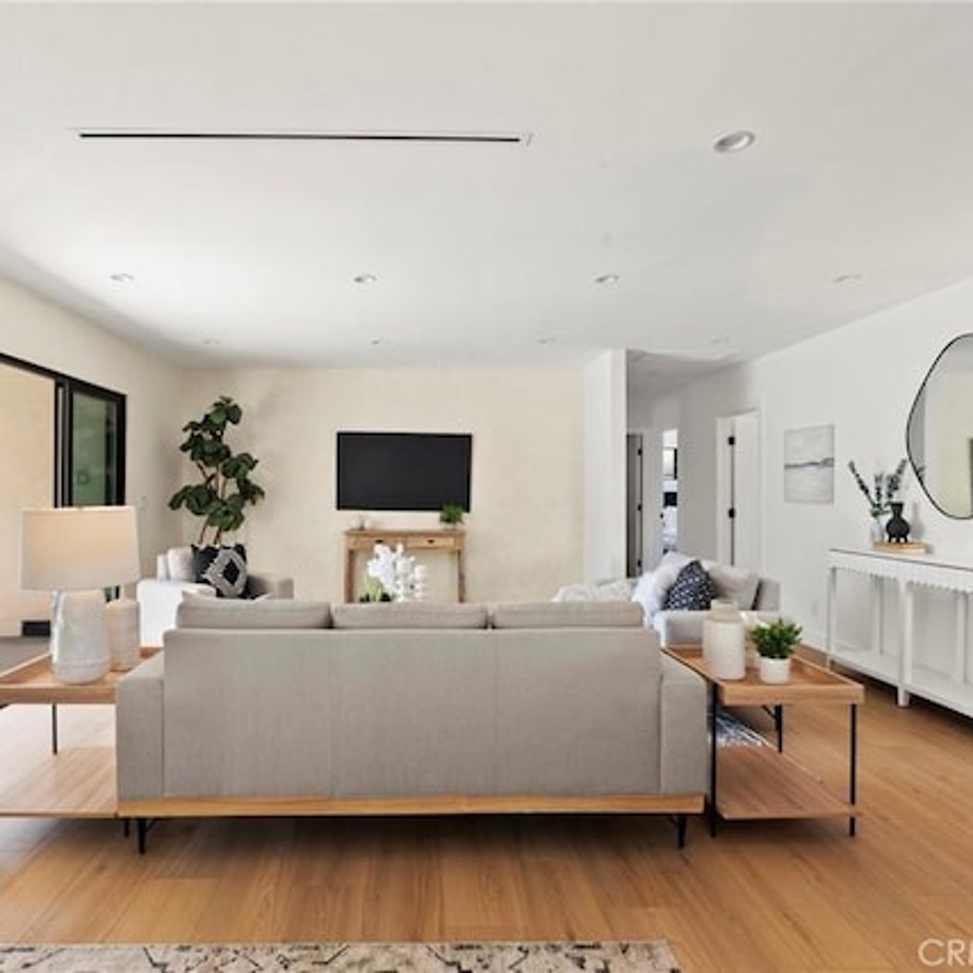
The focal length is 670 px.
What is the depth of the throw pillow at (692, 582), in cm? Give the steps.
Endpoints: (664, 594), (716, 594)
Physical size ≈ 29.8 cm
Size in pixels = 716 - 664 = 52 px
Depth = focal length * physical size / size in pixels = 670 * 29.8 / 52 = 384.0 cm
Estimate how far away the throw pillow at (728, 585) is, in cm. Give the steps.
Endpoints: (703, 565), (760, 579)
Physical size ≈ 35.0 cm
Size in pixels = sqrt((760 - 703)^2 + (579 - 565)^2) = 59 px
Depth = focal length * physical size / size in pixels = 670 * 35.0 / 59 = 397.5 cm
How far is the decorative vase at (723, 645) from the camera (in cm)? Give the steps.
Endpoints: (723, 599), (723, 681)
Physical size ≈ 31.6 cm
Size in pixels = 681 - 599 = 82 px
Depth = focal length * physical size / size in pixels = 670 * 31.6 / 82 = 258.2 cm
